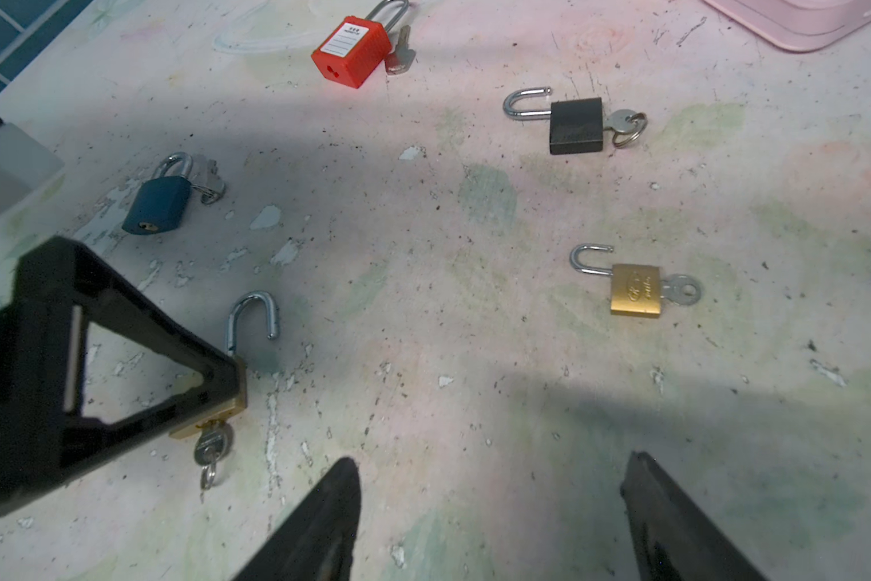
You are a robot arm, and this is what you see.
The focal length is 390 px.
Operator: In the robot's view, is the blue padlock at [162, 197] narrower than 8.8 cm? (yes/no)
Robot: yes
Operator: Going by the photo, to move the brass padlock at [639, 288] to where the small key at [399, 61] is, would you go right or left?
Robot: left
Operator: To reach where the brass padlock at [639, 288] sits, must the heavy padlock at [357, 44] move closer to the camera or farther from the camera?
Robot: closer
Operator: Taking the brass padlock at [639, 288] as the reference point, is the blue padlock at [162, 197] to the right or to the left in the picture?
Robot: left
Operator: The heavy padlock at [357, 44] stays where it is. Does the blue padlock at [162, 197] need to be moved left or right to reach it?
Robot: right
